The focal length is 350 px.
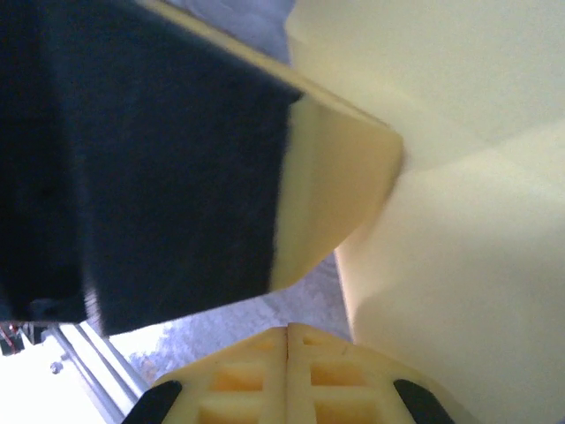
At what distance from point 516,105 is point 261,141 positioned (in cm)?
5.2

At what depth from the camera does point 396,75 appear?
79 millimetres

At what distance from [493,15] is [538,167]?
31 mm

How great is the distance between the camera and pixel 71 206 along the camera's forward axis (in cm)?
5.1

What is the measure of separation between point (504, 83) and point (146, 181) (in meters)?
0.068

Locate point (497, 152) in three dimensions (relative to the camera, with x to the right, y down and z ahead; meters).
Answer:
(0.043, -0.012, 0.070)

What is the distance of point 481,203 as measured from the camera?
7.3cm

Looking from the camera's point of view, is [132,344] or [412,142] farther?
[132,344]

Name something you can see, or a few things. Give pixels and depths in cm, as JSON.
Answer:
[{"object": "paper", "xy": [459, 266], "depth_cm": 7.8}]

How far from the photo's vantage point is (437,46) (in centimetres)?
7.3

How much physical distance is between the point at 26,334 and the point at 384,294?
328 millimetres

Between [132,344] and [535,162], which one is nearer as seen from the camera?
[535,162]

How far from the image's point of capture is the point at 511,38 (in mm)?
65

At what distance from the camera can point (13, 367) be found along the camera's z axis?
38.0 cm

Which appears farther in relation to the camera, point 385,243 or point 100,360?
point 100,360

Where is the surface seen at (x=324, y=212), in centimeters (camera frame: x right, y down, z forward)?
(0.7, 0.0, 6.1)

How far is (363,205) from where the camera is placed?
7.3cm

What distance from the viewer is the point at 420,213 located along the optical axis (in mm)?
81
